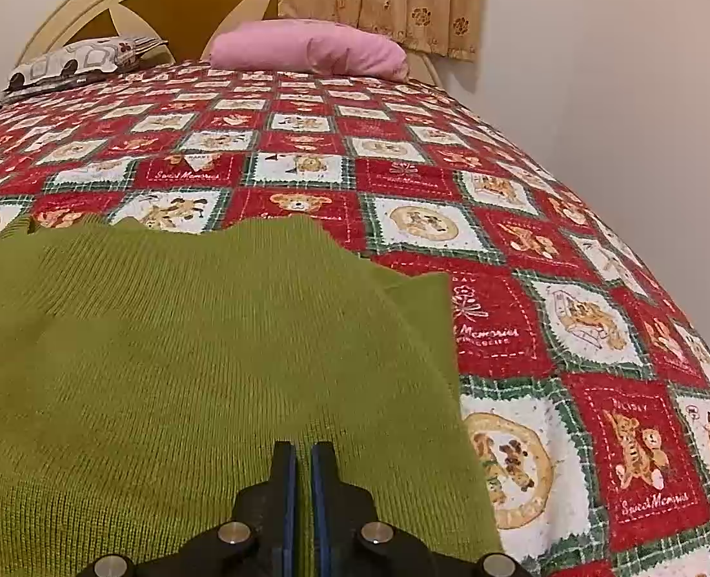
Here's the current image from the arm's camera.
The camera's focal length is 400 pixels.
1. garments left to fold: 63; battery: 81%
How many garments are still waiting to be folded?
There are 63 garments left to fold.
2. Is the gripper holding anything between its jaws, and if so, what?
No, nothing
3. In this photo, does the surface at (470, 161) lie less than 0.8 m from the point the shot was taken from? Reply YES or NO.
YES
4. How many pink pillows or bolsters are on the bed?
One
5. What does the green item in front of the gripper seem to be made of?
Ribbed knit fabric
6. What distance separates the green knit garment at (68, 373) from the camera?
0.122 m
